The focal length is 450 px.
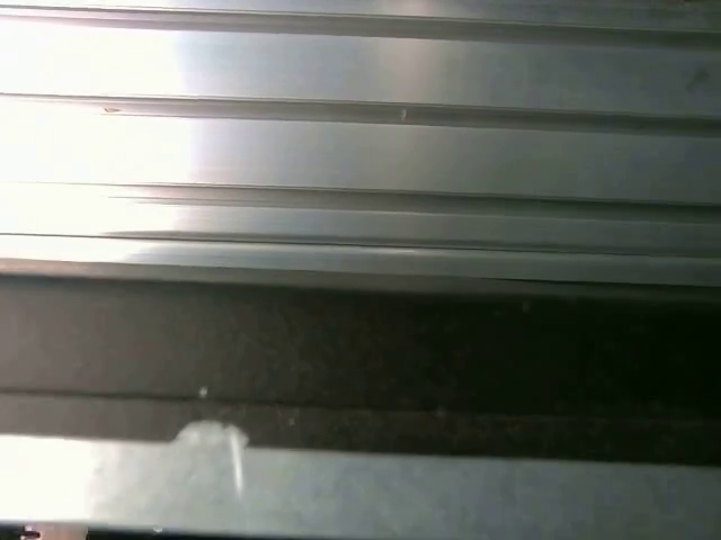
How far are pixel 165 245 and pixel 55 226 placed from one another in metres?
0.055

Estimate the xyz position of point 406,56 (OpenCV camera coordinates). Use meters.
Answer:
(0.021, -0.102, 0.207)

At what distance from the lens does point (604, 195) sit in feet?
0.691

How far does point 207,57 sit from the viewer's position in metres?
0.206

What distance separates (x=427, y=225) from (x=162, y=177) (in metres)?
0.128

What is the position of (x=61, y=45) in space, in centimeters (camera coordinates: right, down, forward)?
(-13.8, -10.6, 20.4)

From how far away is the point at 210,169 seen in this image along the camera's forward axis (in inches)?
8.26

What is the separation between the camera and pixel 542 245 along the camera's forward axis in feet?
0.721

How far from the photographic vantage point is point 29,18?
7.98 inches

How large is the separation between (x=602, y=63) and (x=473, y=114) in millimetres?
64

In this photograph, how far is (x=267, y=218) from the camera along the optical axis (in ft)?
0.703

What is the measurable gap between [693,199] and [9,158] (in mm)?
325

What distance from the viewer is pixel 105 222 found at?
214mm

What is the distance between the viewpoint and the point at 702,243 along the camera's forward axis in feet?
0.707

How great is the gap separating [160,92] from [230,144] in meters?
0.040

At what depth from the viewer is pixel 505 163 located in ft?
0.688

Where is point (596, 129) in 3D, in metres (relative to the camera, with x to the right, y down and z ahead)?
(0.111, -0.069, 0.208)

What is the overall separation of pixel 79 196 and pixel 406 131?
0.159 meters
